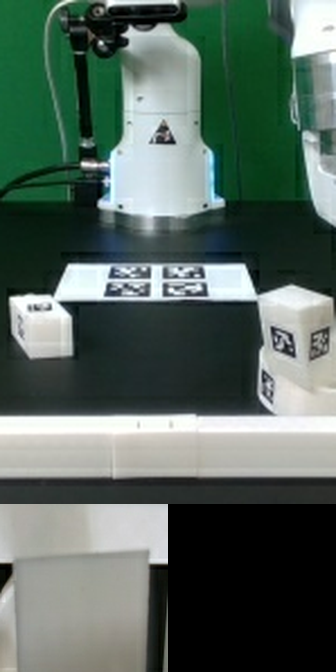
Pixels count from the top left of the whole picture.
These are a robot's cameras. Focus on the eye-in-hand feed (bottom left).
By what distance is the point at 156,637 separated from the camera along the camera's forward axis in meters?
0.171

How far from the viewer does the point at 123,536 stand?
0.128m

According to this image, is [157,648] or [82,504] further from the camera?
[157,648]

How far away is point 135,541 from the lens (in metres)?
0.130

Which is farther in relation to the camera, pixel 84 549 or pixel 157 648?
pixel 157 648

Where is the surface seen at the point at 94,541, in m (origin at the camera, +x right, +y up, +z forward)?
(0.006, 0.015, 0.125)

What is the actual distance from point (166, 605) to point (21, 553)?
110mm

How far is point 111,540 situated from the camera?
0.127 metres

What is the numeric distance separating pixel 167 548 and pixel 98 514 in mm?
43

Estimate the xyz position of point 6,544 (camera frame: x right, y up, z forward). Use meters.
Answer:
(-0.043, 0.014, 0.116)

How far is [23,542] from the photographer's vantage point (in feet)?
0.387

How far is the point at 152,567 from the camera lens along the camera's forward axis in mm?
163

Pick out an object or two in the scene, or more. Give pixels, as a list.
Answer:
- straight white band (44, 530)

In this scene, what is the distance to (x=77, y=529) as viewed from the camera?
0.122 m

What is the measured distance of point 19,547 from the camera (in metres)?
0.118

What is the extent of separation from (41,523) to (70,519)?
0.016m

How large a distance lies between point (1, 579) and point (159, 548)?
0.103m
